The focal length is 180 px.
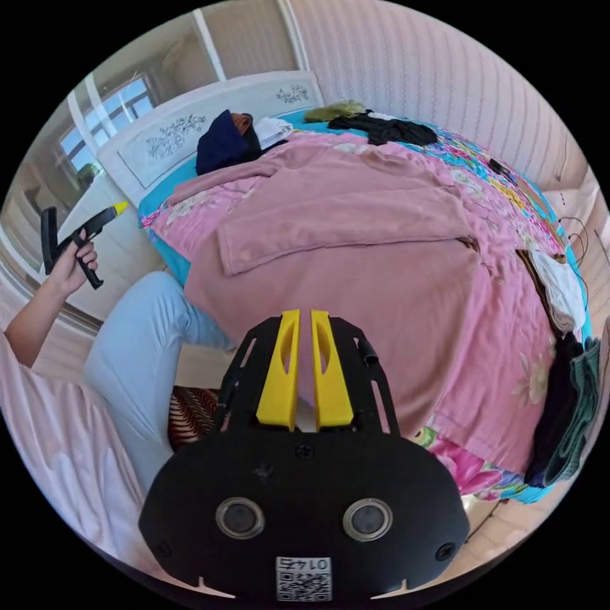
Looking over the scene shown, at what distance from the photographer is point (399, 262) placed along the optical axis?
0.21m

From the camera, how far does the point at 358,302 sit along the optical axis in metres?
0.20

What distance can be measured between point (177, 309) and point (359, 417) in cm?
39.8

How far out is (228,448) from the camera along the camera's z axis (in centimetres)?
4.3

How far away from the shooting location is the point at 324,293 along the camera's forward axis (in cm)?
21.6

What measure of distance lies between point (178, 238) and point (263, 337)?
437mm

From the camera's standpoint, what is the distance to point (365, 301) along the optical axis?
0.20 metres

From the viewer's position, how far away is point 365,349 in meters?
0.09

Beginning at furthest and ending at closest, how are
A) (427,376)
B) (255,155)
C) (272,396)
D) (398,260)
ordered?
(255,155) → (398,260) → (427,376) → (272,396)

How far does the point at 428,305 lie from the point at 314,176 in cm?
38.2

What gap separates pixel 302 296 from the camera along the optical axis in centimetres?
22.0

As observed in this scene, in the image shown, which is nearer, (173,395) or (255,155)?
(173,395)

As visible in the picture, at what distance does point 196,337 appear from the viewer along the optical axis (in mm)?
386

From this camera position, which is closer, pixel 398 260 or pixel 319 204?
pixel 398 260

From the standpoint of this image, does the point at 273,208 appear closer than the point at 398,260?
No

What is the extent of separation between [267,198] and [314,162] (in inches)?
8.64

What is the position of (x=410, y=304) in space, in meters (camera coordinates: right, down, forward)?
(0.123, -0.008, 0.189)

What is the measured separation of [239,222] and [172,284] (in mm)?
210

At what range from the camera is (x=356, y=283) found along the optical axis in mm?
214

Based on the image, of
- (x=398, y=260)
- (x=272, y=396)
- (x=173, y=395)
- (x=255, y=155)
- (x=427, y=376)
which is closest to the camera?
(x=272, y=396)

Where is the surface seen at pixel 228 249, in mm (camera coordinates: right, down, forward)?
(-127, -101, 266)

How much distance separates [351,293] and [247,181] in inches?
16.31

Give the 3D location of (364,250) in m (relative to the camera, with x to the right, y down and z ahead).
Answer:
(0.082, -0.085, 0.233)
